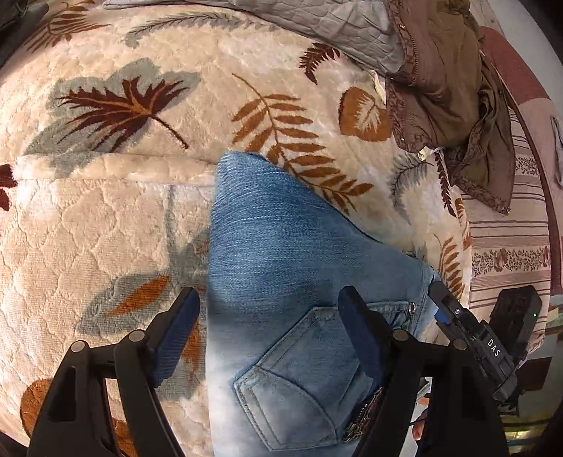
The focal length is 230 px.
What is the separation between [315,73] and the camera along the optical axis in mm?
260

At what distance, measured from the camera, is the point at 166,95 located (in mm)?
151

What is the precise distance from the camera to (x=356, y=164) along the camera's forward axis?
24.9cm

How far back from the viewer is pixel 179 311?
8.9 cm

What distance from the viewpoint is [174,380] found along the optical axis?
0.362ft

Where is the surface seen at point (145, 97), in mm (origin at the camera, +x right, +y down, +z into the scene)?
(-112, -112, 141)

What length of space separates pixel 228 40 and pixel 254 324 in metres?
0.297

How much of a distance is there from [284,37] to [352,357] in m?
0.388

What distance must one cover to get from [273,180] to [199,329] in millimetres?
105

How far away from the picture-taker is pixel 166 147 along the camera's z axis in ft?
0.473

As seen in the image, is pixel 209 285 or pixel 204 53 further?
pixel 204 53

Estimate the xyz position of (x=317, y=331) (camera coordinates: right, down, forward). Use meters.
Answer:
(0.021, 0.060, 0.121)

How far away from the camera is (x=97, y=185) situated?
4.46 inches

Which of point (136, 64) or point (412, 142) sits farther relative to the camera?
point (412, 142)

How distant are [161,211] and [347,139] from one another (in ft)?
0.732

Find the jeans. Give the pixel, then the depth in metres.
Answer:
[280, 246], 0.120 metres

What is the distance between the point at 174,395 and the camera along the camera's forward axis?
10.7 centimetres

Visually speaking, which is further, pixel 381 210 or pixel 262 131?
pixel 381 210

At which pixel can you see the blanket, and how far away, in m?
[96, 228], 0.108 m

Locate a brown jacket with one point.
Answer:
(444,81)
